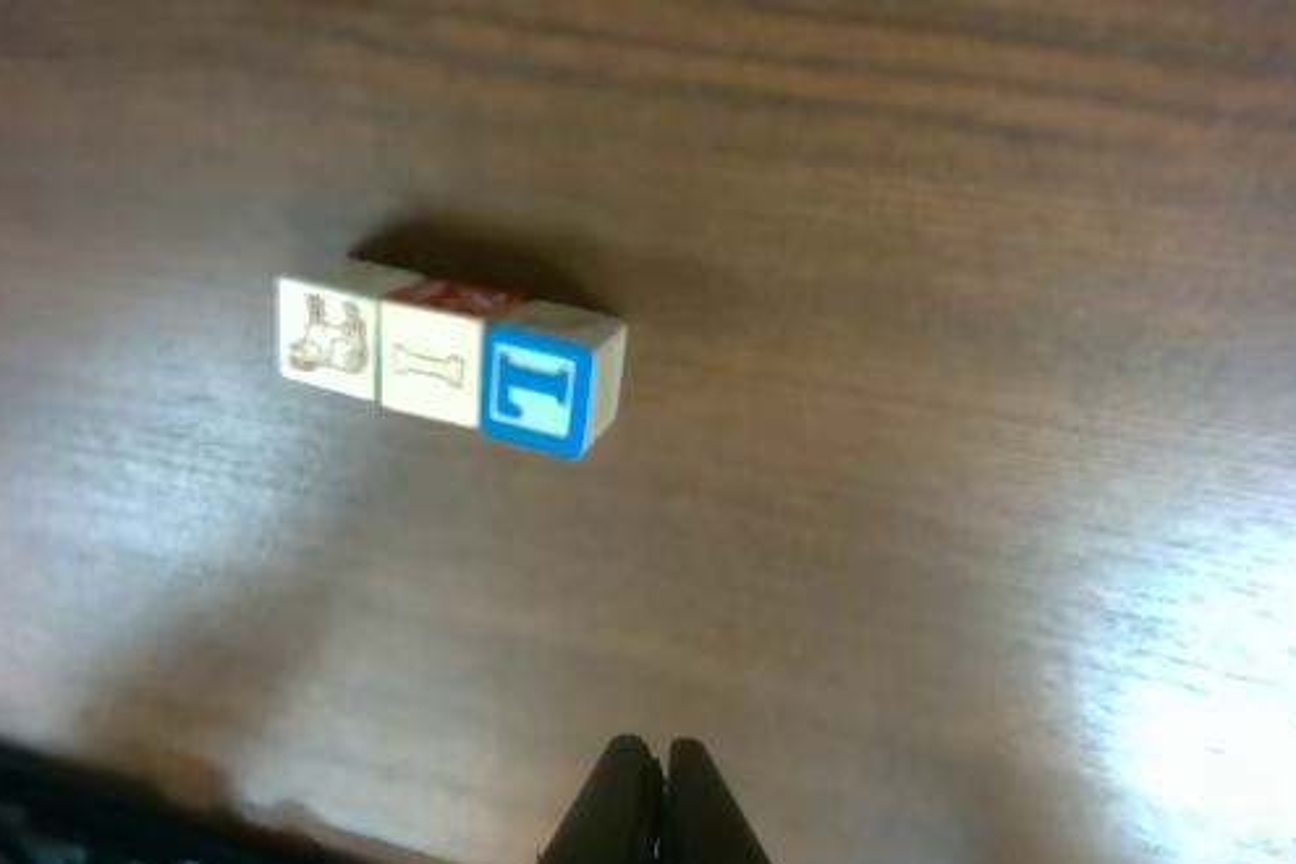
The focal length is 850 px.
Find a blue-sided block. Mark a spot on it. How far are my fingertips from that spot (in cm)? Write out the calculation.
Where the fingertips would meet: pixel (650, 780), depth ≈ 9.5 cm
Blue-sided block: pixel (535, 409), depth ≈ 22.1 cm
Forward = object depth - fingertip depth = 22.1 - 9.5 = 12.6 cm
Right of the fingertips ≈ -3.0 cm
Down from the fingertips ≈ -5.0 cm
Total distance = √(forward² + right² + down²) = √(12.6² + (-3.0)² + (-5.0)²) = 13.9 cm
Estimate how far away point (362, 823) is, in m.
0.358
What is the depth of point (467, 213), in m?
0.237
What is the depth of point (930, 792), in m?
0.273
